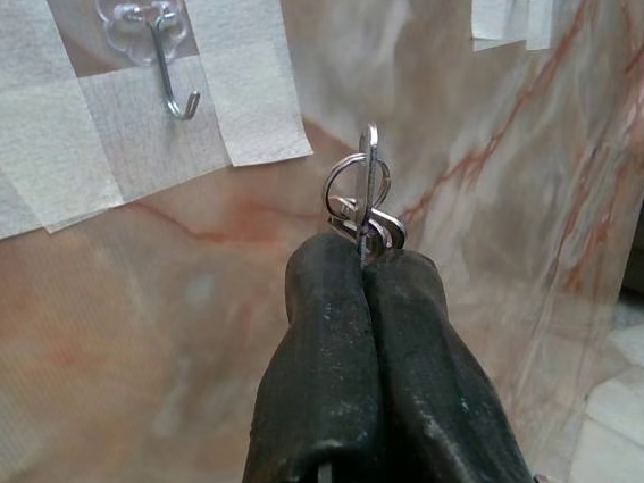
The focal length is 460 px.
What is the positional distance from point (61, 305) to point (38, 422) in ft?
0.116

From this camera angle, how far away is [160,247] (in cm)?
14.1

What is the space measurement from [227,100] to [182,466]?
13.3 centimetres

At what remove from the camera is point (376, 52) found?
0.181m

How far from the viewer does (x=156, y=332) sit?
14.7cm

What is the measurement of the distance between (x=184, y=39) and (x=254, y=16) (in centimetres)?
2.5

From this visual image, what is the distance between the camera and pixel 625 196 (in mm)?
549

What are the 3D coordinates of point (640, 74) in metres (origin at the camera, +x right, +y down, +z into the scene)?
(0.314, -0.165, 0.451)

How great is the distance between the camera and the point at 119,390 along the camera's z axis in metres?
0.144

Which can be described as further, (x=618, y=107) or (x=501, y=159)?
(x=618, y=107)

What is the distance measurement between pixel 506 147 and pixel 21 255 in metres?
0.260

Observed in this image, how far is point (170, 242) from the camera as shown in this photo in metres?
0.143

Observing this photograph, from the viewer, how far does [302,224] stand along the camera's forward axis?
17.9 centimetres

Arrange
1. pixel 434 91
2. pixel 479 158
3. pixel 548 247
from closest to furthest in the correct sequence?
pixel 434 91, pixel 479 158, pixel 548 247

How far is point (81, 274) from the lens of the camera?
4.99 inches

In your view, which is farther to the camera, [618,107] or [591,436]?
[591,436]

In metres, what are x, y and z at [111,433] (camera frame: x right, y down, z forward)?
(-0.067, 0.061, 0.146)
